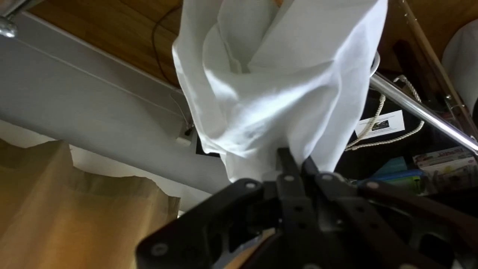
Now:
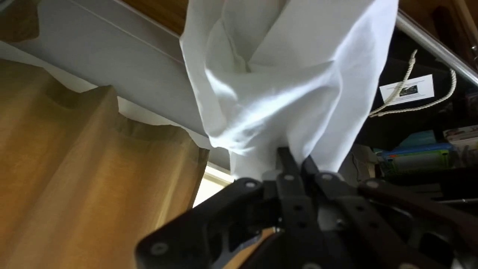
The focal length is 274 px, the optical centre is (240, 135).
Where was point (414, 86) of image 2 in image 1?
[386, 121]
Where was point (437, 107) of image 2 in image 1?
[408, 139]
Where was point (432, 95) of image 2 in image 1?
[403, 128]
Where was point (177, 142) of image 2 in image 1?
[143, 195]
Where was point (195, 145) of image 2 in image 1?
[164, 194]
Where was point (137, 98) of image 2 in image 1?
[95, 145]
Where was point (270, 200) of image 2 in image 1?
on the gripper
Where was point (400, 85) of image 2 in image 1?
[372, 120]
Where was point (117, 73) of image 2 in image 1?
[72, 119]
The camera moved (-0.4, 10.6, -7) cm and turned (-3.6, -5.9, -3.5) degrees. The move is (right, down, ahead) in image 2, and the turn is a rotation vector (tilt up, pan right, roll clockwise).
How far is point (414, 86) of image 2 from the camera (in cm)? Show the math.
In image 1: (386, 121)
Lens distortion: small
With the camera's turn undone = (386, 121) rotated by (3.6, 5.9, 3.5) degrees = (426, 113)
Parallax in y = 113 - 86 = 27 px
Pixels from centre = 113 - 135 = -22 px
Depth = (focal length × move down - pixels from centre × move ahead) / parallax = (274 × 10.6 - (-22) × (-7)) / 27 = (2904.4 - 154) / 27 = 2750.4 / 27 = 101.9 cm
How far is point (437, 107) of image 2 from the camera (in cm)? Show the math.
In image 1: (408, 139)
Lens distortion: small
With the camera's turn undone = (408, 139) rotated by (3.6, 5.9, 3.5) degrees = (449, 133)
Parallax in y = 133 - 107 = 26 px
Pixels from centre = 133 - 135 = -2 px
Depth = (focal length × move down - pixels from centre × move ahead) / parallax = (274 × 10.6 - (-2) × (-7)) / 26 = (2904.4 - 14) / 26 = 2890.4 / 26 = 111.2 cm
